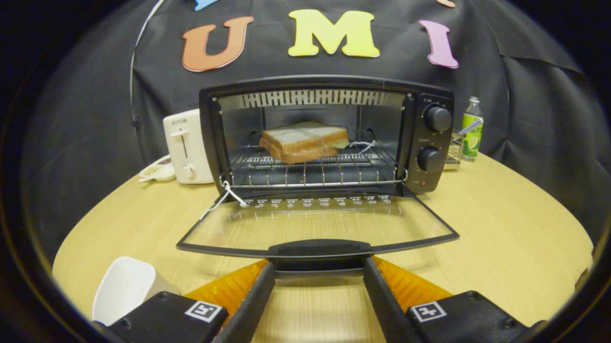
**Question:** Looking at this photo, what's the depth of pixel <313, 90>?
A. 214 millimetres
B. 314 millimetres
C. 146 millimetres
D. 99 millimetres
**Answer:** A

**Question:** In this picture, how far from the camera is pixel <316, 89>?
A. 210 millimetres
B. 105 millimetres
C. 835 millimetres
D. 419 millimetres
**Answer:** A

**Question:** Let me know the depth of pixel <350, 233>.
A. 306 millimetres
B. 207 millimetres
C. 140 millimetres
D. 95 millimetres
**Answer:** B

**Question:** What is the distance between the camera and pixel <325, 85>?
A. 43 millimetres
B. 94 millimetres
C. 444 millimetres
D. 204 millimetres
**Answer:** D

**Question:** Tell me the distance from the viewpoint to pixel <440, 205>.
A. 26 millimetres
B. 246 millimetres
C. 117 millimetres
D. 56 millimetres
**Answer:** B

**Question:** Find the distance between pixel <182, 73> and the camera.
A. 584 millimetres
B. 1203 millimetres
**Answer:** A

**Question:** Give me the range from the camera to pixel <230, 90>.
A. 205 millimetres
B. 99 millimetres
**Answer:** A

